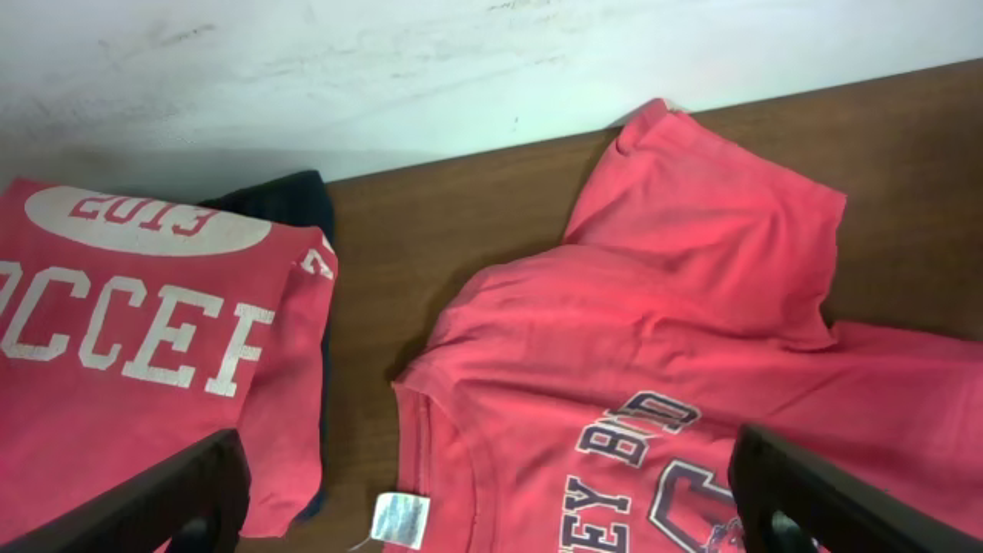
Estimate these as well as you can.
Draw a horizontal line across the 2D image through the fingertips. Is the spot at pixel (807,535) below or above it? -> below
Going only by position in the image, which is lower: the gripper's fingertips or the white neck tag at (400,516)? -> the white neck tag at (400,516)
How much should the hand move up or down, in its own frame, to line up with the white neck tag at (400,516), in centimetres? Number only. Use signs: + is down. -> 22.6
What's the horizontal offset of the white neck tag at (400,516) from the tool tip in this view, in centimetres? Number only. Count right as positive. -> -6.4
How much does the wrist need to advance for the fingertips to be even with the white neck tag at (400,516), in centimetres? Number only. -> 16.4
